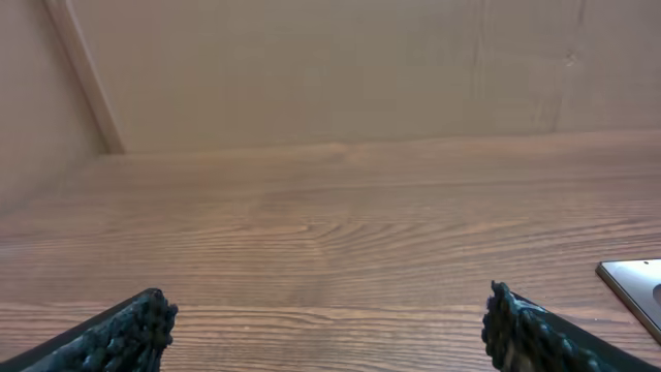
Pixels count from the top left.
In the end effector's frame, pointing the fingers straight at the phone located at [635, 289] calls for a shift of 25.5 centimeters right and 12.8 centimeters down.
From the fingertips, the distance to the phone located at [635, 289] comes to 31.9 centimeters.
